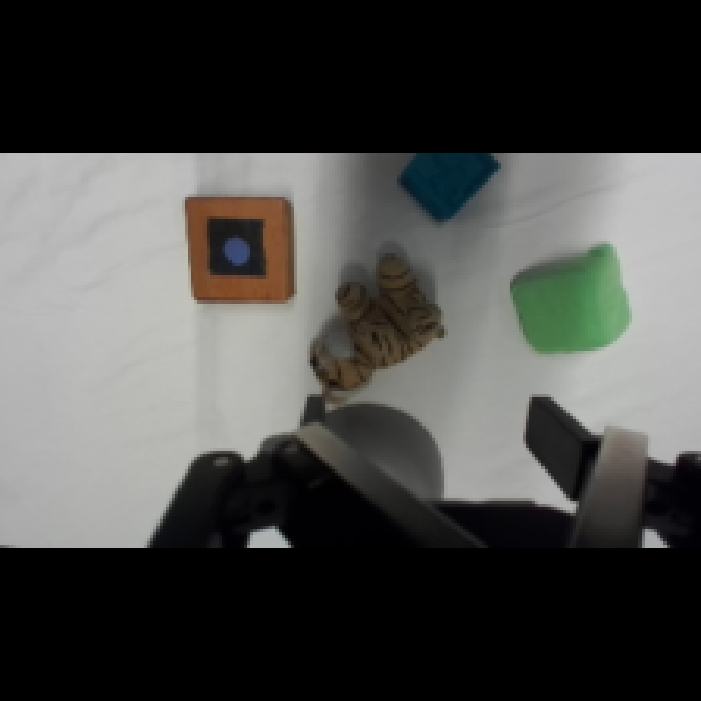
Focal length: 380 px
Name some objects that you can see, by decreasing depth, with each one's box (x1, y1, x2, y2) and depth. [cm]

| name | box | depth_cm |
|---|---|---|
| green block | [513, 244, 632, 354] | 34.5 |
| orange wooden block | [185, 197, 294, 304] | 33.9 |
| tiger plush toy | [310, 257, 444, 404] | 31.3 |

